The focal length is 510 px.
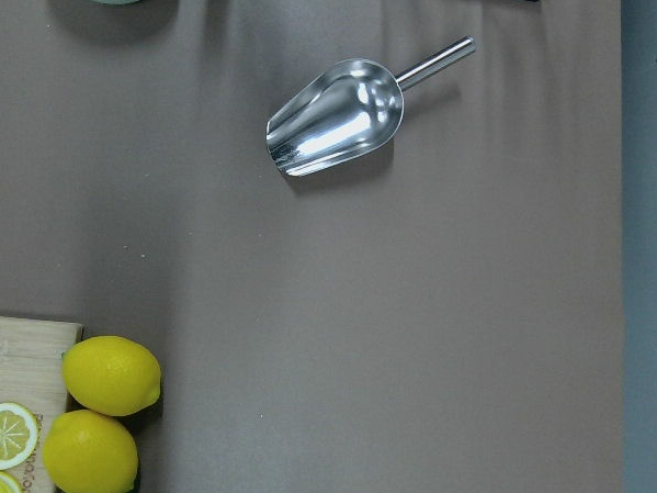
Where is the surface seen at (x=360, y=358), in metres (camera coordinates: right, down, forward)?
(0.033, 0.116, 0.526)

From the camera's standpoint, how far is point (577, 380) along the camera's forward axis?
55.1cm

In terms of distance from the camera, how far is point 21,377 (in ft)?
1.539

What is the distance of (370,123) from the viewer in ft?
1.747

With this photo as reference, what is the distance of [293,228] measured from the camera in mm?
536

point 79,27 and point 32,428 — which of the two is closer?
point 32,428

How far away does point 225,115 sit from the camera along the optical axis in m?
0.542

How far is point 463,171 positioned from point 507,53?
0.157m

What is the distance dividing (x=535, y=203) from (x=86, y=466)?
0.516 metres

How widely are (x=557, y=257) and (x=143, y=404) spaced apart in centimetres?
45.6

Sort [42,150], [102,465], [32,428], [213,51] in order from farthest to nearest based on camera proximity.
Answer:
[213,51] → [42,150] → [32,428] → [102,465]

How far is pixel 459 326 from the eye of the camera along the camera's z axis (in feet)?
1.781

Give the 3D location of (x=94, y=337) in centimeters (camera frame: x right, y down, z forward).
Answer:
(-21.3, 8.3, 46.7)

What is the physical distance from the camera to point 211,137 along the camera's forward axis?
53.8 centimetres

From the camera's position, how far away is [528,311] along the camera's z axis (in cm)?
55.5

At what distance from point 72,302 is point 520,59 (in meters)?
0.557

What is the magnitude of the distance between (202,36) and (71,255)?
267mm

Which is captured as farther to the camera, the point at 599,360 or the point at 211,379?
the point at 599,360

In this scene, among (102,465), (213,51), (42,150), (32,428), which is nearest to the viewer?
(102,465)

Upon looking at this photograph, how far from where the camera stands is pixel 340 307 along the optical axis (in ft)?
1.741

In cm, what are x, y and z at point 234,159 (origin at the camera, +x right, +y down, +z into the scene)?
(-10.0, -9.2, 53.8)

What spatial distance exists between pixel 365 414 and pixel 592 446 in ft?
0.828

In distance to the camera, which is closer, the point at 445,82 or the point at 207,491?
the point at 207,491
